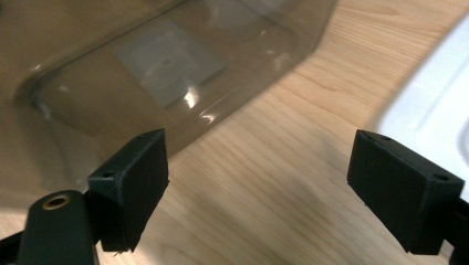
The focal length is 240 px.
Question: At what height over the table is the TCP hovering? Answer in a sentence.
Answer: The tool tip's height over the table is 19 mm.

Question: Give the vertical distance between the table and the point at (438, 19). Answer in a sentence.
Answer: Relative to the table, the height of the point at (438, 19) is 0 mm.

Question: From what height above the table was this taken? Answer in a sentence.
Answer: The lens's height over the table is 121 mm.

